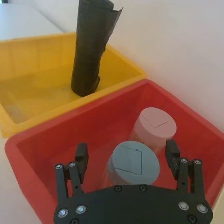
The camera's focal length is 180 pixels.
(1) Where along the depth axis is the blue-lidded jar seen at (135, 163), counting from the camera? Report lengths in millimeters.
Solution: ~173 millimeters
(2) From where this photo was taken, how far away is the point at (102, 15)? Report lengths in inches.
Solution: ~9.4 inches
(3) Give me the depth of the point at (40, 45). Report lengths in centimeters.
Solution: ~33.0 centimeters
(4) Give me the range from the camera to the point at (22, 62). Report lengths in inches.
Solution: ~12.8 inches
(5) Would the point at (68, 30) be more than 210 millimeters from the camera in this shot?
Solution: yes
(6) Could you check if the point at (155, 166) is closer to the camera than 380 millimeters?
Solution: yes
